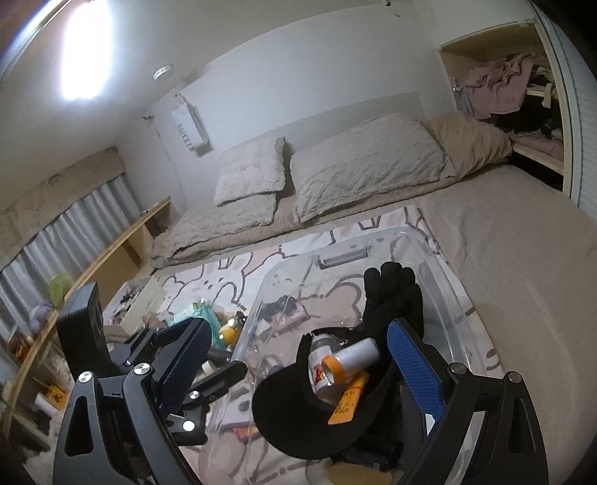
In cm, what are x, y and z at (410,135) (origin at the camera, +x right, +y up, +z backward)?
(45.5, 50.2, -78.5)

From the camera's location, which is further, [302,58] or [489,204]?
[302,58]

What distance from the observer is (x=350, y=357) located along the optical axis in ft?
0.966

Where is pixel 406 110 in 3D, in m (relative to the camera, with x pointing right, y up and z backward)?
(0.570, 0.789, -0.964)

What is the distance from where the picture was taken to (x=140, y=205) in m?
1.472

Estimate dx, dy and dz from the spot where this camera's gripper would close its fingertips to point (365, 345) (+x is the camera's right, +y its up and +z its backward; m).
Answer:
(0.092, -0.092, -0.178)

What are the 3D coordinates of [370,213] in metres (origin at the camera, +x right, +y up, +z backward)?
(0.259, 0.162, -0.823)

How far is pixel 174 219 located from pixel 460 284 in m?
1.723

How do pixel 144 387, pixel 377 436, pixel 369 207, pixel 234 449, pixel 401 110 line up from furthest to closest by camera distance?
1. pixel 401 110
2. pixel 369 207
3. pixel 234 449
4. pixel 377 436
5. pixel 144 387

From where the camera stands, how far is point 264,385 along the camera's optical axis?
267mm

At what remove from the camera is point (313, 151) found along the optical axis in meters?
1.010

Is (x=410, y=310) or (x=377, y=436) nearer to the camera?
(x=377, y=436)

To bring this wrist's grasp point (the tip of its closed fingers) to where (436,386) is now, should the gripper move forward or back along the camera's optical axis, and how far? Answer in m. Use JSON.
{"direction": "back", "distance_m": 0.066}

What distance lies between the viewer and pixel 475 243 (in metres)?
0.475

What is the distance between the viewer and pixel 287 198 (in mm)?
1065

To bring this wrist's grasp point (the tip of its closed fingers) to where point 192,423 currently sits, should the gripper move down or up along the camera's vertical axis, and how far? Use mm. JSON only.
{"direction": "down", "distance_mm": 69}

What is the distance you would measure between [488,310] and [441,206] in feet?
1.441

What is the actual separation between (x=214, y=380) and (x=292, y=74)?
1.305 metres

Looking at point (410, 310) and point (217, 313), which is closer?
point (410, 310)

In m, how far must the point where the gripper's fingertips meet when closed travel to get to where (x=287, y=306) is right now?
0.470

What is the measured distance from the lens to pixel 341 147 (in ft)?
3.023

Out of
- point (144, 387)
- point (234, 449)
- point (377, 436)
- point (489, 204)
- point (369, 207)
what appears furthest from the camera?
point (369, 207)

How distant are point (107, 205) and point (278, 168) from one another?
123.8 cm

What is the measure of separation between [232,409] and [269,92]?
1338 mm

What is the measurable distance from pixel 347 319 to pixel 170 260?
105.1 cm

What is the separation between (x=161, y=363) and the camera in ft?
0.236

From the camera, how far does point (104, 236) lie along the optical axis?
1.113 metres
